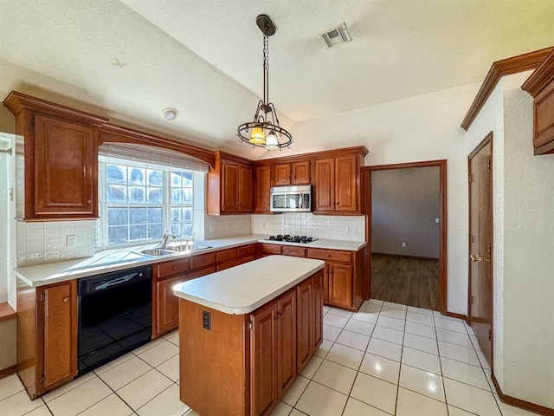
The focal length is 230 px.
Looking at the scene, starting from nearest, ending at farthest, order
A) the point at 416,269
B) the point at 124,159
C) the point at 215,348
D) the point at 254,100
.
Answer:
the point at 215,348 < the point at 124,159 < the point at 254,100 < the point at 416,269

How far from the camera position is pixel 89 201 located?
7.30 ft

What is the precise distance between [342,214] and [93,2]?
334 cm

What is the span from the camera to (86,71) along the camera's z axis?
2.08 metres

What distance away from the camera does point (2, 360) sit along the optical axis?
200cm

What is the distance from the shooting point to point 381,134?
352 centimetres

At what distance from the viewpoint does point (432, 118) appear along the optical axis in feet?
10.4

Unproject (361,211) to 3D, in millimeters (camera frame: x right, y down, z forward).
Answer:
(1229, 44, 3420)

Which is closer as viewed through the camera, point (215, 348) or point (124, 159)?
point (215, 348)

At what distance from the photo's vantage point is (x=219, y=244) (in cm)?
341

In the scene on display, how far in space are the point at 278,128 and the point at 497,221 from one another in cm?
186

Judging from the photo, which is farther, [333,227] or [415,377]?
[333,227]

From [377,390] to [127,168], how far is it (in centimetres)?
367

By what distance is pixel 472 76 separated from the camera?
276 cm

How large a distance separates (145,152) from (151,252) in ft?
4.20

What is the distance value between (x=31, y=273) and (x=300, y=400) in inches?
92.4

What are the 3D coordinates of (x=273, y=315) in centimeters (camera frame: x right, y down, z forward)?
(-3, 70, 154)

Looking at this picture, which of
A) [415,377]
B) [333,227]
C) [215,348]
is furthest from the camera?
[333,227]

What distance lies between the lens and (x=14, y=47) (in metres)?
1.74

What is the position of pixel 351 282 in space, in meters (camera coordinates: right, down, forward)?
(1.00, 1.00, 3.15)

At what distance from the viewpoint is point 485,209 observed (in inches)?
86.7

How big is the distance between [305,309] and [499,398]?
155cm

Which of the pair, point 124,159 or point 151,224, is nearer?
point 124,159
